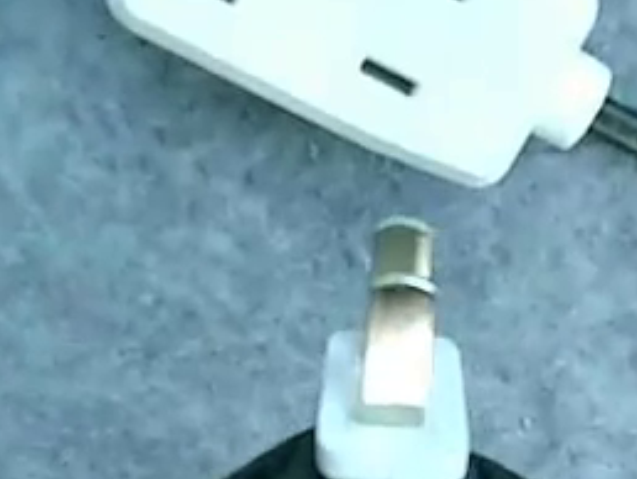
how far away is the point at (122,144) from the camera in this shot
1. 15.0 centimetres
2. 22.3 centimetres
1
Can you tell how far the white two-prong plug at (388,423) is from the camera?
1. 7.9 centimetres
2. 11.3 centimetres
2
How much extra depth does the point at (102,216) have over the point at (472,72)?
1. 1.2 centimetres
2. 3.1 centimetres
3. 4.9 centimetres
4. 1.9 centimetres
2
Could you work out the distance between the point at (102,216) and the point at (574,341)?
1. 13.6 centimetres
2. 6.6 centimetres
2
Check whether the point at (319,104) lies at a greater depth than the point at (574,341).
1. Yes
2. No
2
What's the depth to the point at (611,381)?
1. 15.3 centimetres
2. 60.3 centimetres
3. 119.6 centimetres
4. 30.4 centimetres
1
Please report the distance between the lens and the point at (275,139).
1. 14.7 centimetres
2. 31.5 centimetres
3. 3.2 centimetres
4. 6.9 centimetres
1
